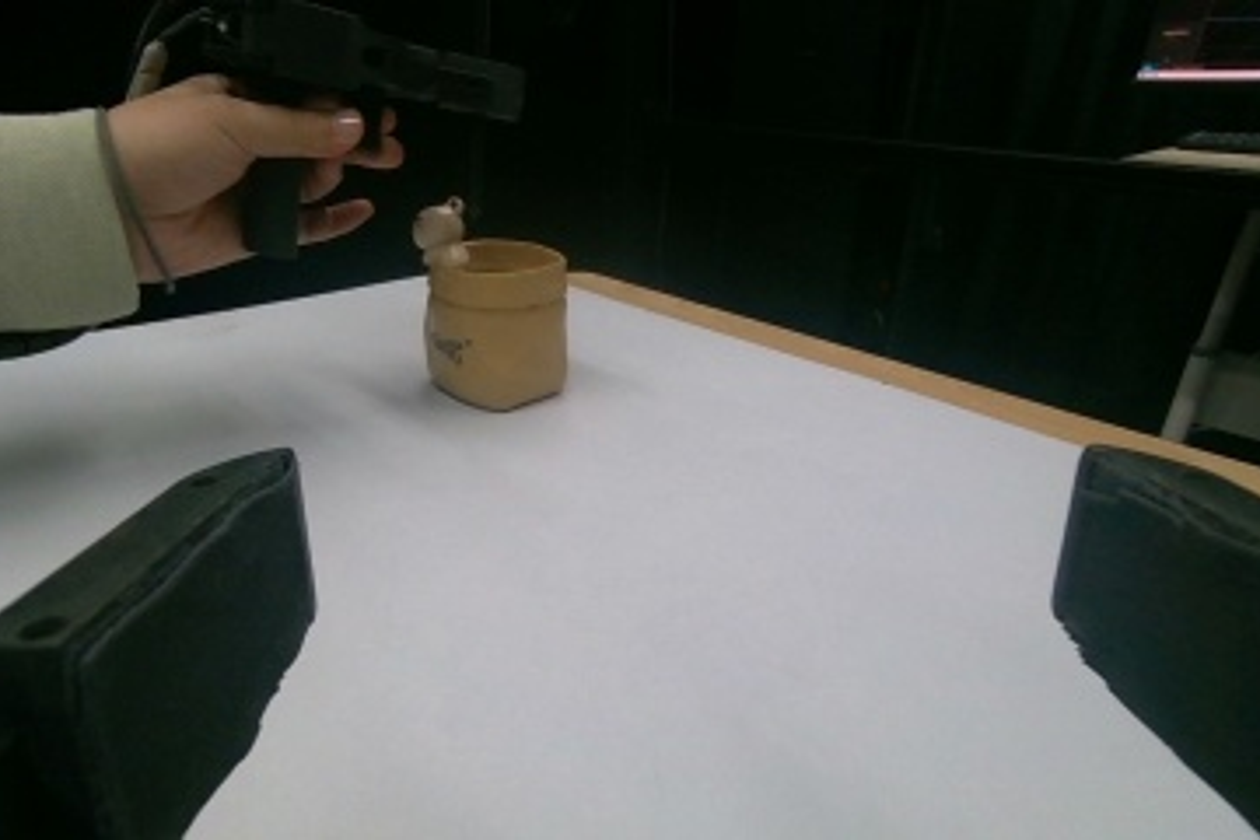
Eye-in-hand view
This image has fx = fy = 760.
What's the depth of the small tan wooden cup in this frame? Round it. Estimated at 15 inches.
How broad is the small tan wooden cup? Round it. I'd put it at 3 inches.
